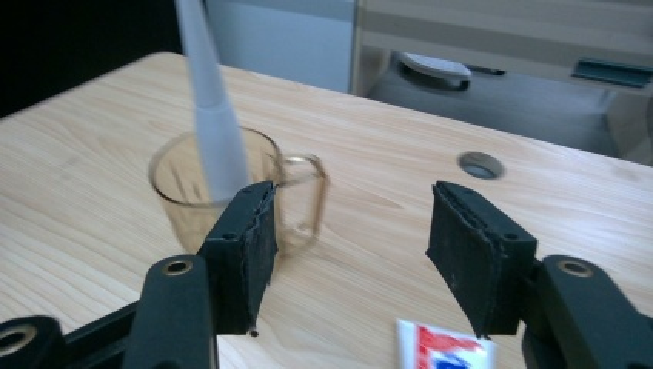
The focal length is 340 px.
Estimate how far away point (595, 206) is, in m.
0.327
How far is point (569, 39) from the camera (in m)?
1.115
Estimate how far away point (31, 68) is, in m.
1.137
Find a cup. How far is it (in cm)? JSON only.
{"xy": [184, 172], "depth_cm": 22.0}
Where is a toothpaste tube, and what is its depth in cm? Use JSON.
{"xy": [433, 348], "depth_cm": 20.3}
